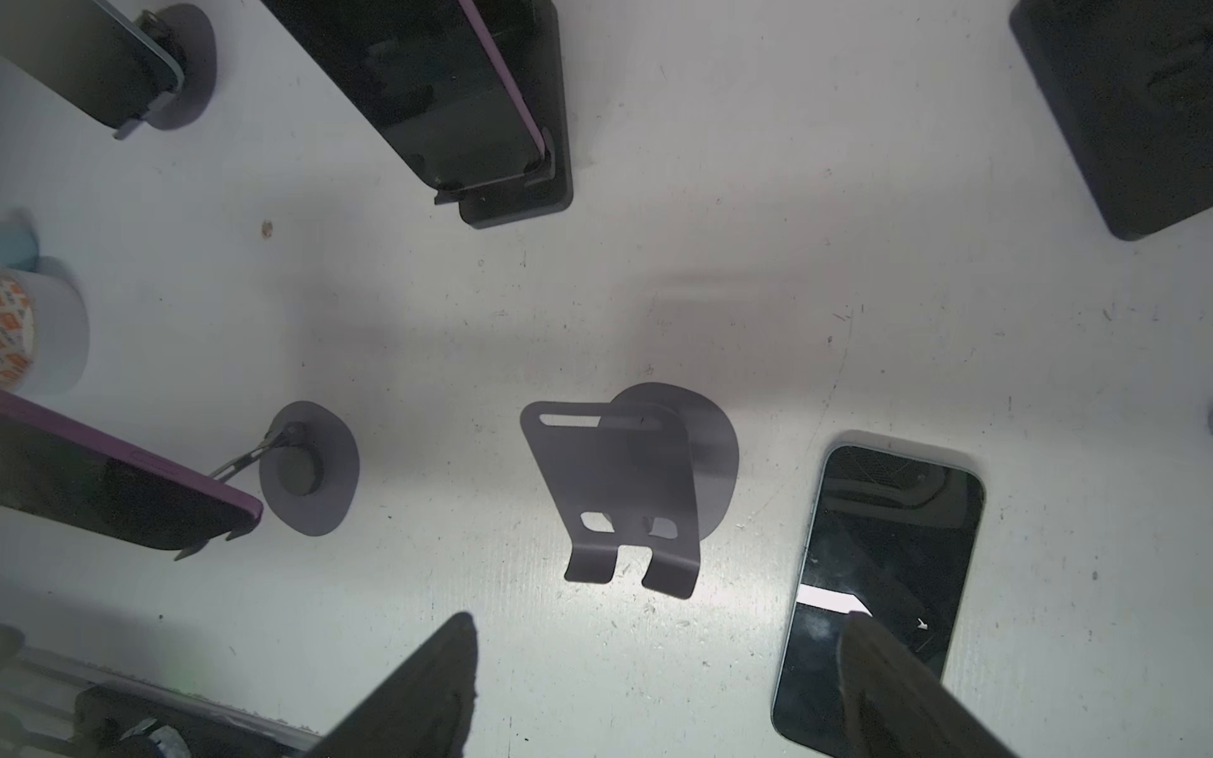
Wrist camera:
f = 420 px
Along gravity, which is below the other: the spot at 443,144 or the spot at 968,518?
The spot at 968,518
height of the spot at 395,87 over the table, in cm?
8.1cm
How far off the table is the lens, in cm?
22.9cm
